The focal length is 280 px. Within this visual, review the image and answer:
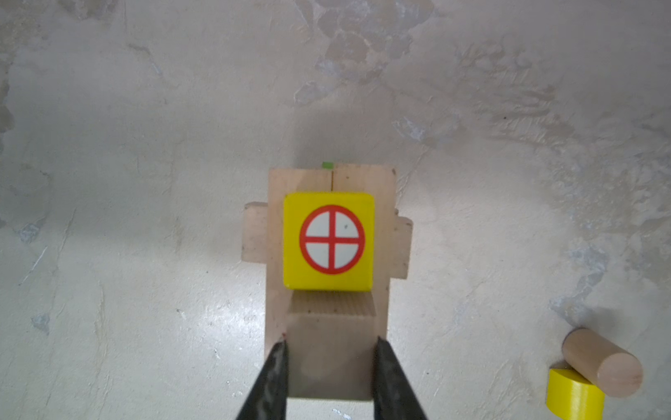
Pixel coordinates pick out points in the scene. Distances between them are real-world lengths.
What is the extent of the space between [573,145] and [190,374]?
333 millimetres

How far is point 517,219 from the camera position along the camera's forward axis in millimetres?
208

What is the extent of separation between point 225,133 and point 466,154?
0.178 m

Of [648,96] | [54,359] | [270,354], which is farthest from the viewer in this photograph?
[54,359]

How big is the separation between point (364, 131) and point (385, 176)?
0.352ft

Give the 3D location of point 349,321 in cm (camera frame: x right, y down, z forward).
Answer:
(0.4, 3.2, 8.6)

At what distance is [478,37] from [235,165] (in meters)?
0.195

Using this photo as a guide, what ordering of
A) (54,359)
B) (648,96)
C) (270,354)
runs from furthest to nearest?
(54,359) → (648,96) → (270,354)

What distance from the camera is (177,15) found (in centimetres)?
19.9

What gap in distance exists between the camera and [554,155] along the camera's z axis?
0.204 m

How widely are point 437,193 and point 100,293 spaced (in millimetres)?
274

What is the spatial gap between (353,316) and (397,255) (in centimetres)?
4.4

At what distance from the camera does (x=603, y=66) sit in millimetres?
197

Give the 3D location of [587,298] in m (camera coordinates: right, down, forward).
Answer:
(0.187, 0.061, 0.213)

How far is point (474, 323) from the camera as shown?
217 mm

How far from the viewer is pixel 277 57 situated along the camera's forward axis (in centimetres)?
20.1

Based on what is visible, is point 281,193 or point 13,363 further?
point 13,363

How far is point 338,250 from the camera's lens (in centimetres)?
8.9

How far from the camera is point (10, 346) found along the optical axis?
22.7cm

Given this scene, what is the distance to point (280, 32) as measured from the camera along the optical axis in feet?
0.653

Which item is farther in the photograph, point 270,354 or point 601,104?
point 601,104

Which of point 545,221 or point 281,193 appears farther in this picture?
point 545,221

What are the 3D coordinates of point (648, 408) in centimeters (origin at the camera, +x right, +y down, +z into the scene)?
(23.8, 14.1, 22.1)
